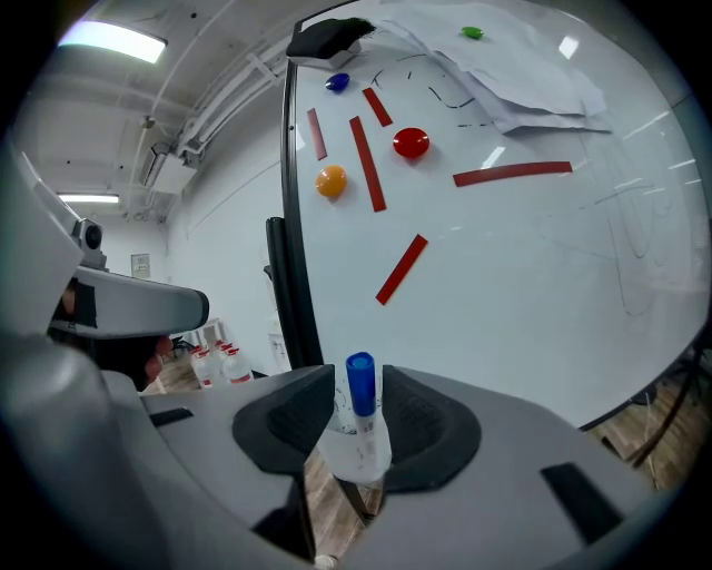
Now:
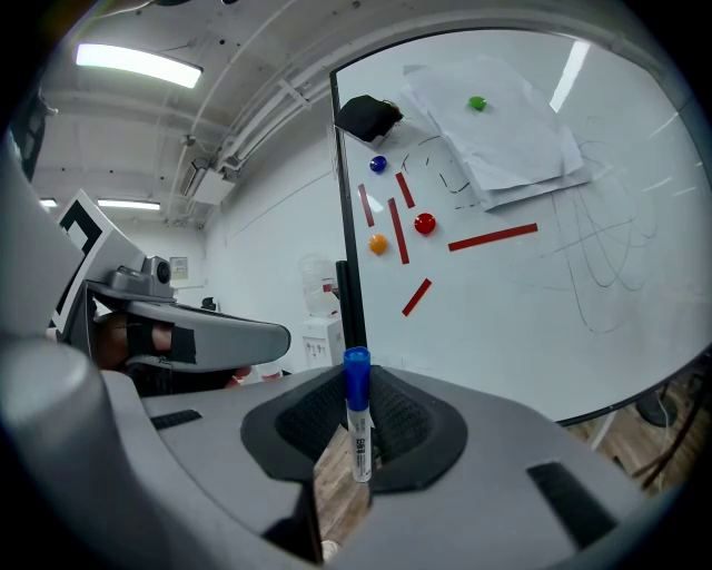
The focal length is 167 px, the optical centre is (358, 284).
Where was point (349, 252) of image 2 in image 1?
[289, 205]
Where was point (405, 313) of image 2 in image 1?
[382, 300]
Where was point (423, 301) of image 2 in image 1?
[412, 275]
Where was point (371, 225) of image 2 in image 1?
[321, 157]
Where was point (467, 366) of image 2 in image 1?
[486, 381]
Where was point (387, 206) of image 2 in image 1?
[349, 128]
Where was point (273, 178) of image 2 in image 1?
[236, 161]
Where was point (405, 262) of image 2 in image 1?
[379, 208]
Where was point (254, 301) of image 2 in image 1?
[218, 297]
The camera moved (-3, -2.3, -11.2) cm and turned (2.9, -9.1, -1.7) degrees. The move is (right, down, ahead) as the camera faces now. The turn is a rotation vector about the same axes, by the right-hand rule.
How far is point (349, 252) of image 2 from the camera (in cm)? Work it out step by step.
Same point in image 1: (289, 205)
Lens distortion: too large to triangulate
Depth by eye: about 28.7 cm
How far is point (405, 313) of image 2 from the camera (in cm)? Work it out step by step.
Same point in image 1: (382, 300)
Lens distortion: small
With the camera's turn undone = (382, 300) rotated by (-2.9, 9.1, 1.7) degrees = (410, 310)
Shift in x = 410 - 405 = 5 px, too small to triangulate
Depth by eye: about 24.8 cm
